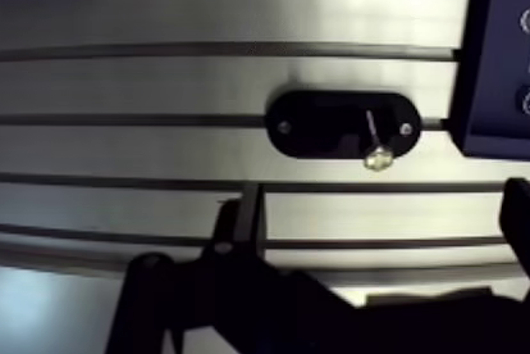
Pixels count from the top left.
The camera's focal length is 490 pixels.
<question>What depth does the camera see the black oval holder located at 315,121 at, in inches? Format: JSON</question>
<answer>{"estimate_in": 12.6}</answer>
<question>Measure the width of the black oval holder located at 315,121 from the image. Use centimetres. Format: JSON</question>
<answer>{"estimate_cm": 4.4}</answer>
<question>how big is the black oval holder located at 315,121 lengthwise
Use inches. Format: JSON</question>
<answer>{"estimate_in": 4.1}</answer>
